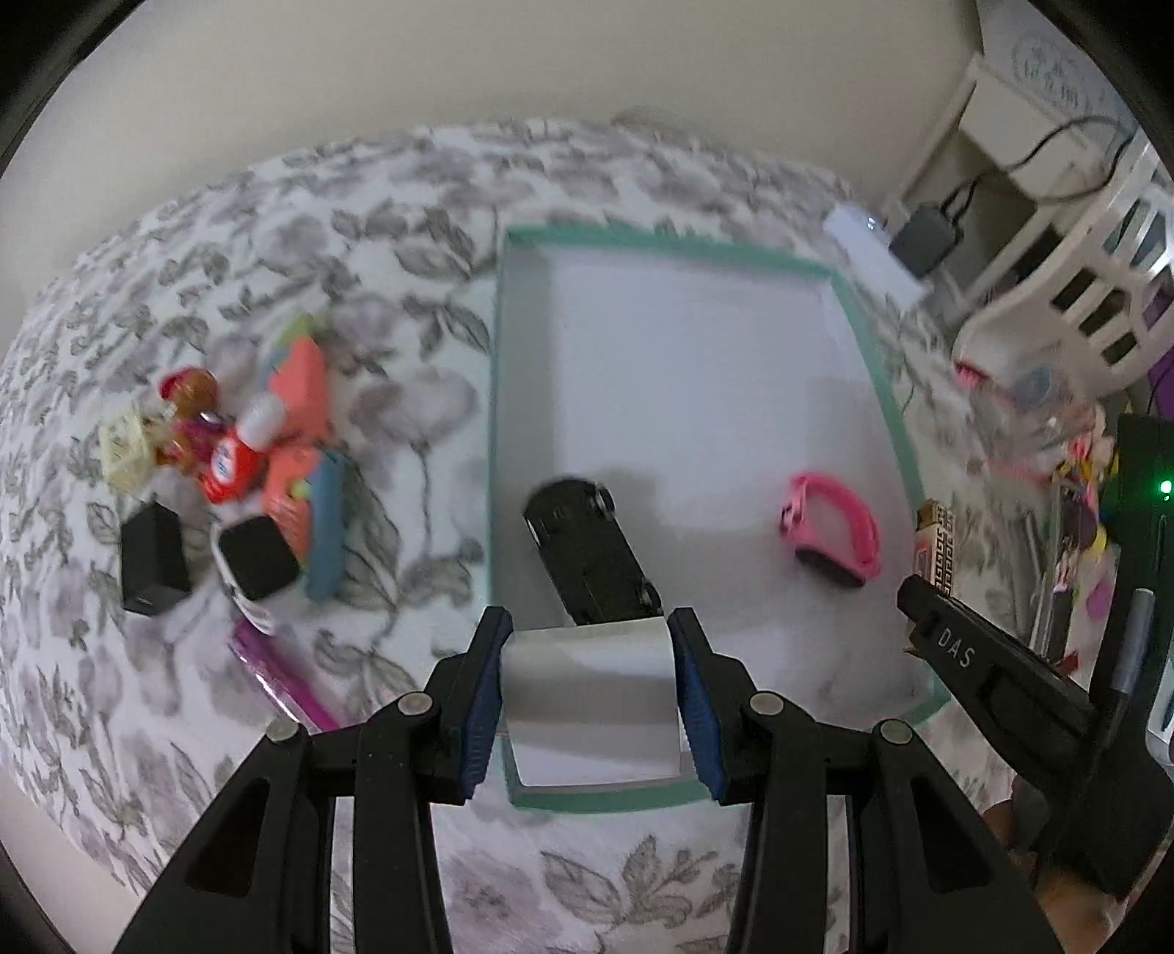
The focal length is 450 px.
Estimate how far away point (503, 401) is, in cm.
22.0
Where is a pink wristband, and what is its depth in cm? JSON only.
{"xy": [837, 531], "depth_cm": 21.7}
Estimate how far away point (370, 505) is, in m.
0.199
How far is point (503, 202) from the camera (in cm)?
27.3
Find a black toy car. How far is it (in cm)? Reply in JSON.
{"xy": [587, 551], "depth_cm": 17.6}
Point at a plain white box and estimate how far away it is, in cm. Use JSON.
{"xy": [591, 704], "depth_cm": 10.0}
